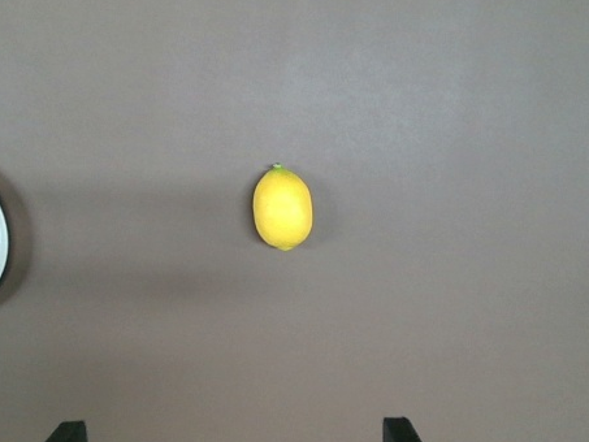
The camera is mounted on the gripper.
Tell me how far into the scene the lemon at (284, 208) sits, measured from the camera. Report lengths in cm. Number only.
52.0
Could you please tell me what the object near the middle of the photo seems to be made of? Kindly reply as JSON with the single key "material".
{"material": "either real fruit or a plastic imitation; it is hard to tell"}
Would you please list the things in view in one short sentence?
I can see a yellow lemon, part of a pale object with a curved edge at the left, a plain greyish surface, and two dark gripper tips at the bottom.
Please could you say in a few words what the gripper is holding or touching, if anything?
Nothing that I can see.
Report the depth value at the surface at (126, 137). Report lengths in cm. Number only.
54.9
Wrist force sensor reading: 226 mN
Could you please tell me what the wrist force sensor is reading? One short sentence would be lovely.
The wrist force sensor is reading 226 mN.
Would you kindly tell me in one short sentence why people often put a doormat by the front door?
People put a doormat by the front door so that shoes can be wiped clean before coming inside.
The surface at (393, 412) is how far from the lemon at (284, 208) (cm)? Number only.
29.7
Tell me how far into the scene the surface at (393, 412) sits, measured from the camera. Report lengths in cm. Number only.
61.4
